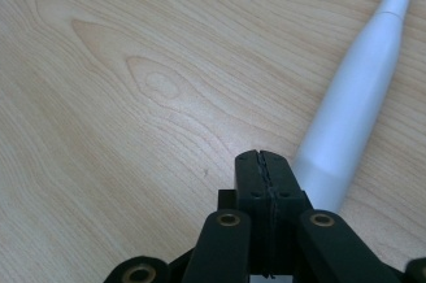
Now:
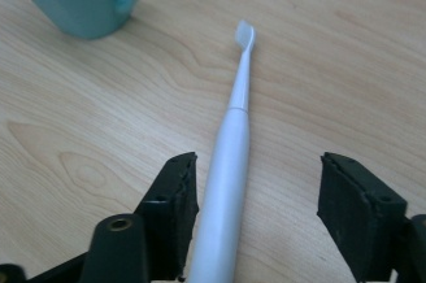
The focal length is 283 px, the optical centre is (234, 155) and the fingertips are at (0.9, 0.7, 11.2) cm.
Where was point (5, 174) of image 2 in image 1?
[63, 74]
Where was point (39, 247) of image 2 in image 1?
[93, 159]
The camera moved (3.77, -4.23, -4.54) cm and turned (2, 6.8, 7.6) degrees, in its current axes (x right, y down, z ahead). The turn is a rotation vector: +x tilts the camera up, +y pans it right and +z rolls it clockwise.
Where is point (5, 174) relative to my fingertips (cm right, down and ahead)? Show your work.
Same point in image 1: (63, 74)
Lens distortion: small
Without the rotation = (63, 74) rotated by (-2, -6.8, -7.6) degrees = (5, 105)
Disparity in y = 105 - 174 = -69 px
Pixels from centre = 105 - 155 = -50 px
Depth = (focal length * move down - pixels from centre * move ahead) / disparity = (283 * (-4.23) - (-50) * (-4.54)) / (-69) = (-1197.09 - 227) / (-69) = -1424.09 / (-69) = 20.6 cm
Right of the camera = (x - centre x) * depth / focal length = (5 - 234) * 20.6 / 283 = -16.7 cm
Down from the camera = (y - centre y) * depth / focal length = (174 - 155) * 20.6 / 283 = 1.4 cm
From the fingertips = (right, down, depth) - fingertips = (-16.7, 1.4, 20.6) - (0.9, 0.7, 11.2) = (-17.6, 0.7, 9.4) cm
Is that point where the fingertips would close? no
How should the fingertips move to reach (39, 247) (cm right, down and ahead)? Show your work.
Same point in image 1: (93, 159)
Lens distortion: small
Without the rotation = (93, 159) rotated by (-2, -6.8, -7.6) degrees = (51, 192)
Disparity in y = 192 - 247 = -55 px
Pixels from centre = 192 - 155 = 37 px
Depth = (focal length * move down - pixels from centre * move ahead) / disparity = (283 * (-4.23) - 37 * (-4.54)) / (-55) = (-1197.09 - (-167.98)) / (-55) = -1029.11 / (-55) = 18.7 cm
Right of the camera = (x - centre x) * depth / focal length = (39 - 234) * 18.7 / 283 = -12.9 cm
Down from the camera = (y - centre y) * depth / focal length = (247 - 155) * 18.7 / 283 = 6.1 cm
From the fingertips = (right, down, depth) - fingertips = (-12.9, 6.1, 18.7) - (0.9, 0.7, 11.2) = (-13.8, 5.4, 7.5) cm
Is that point where the fingertips would close? no
